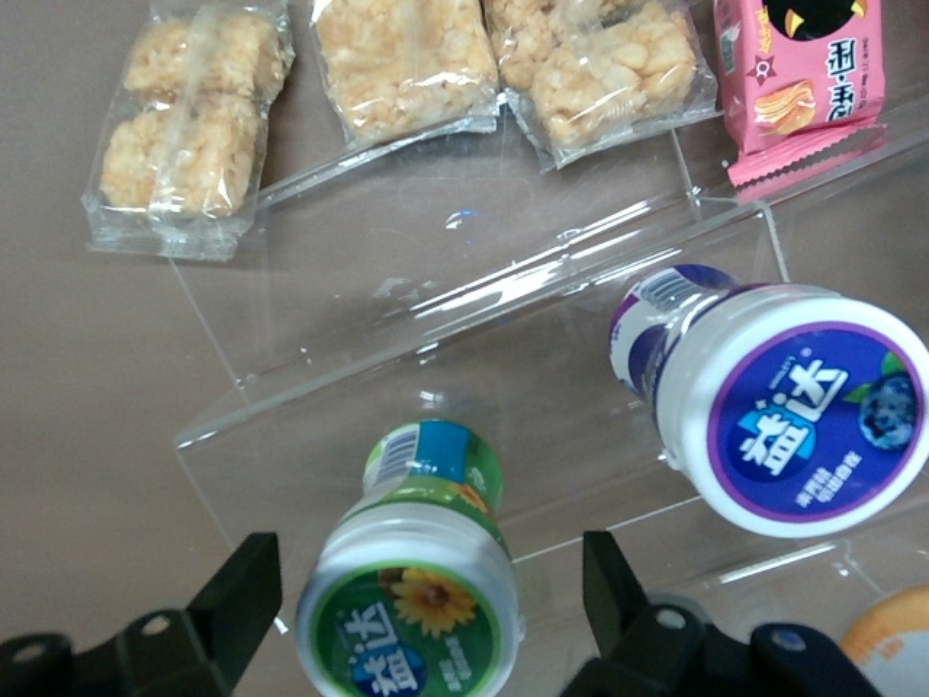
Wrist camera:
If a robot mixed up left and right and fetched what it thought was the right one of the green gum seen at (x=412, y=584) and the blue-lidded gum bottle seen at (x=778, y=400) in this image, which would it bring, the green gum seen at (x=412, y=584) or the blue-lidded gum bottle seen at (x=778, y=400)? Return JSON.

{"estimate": "the green gum"}

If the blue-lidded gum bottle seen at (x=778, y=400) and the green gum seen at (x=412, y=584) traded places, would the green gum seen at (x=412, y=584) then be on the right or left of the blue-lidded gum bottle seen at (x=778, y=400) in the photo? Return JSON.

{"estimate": "right"}

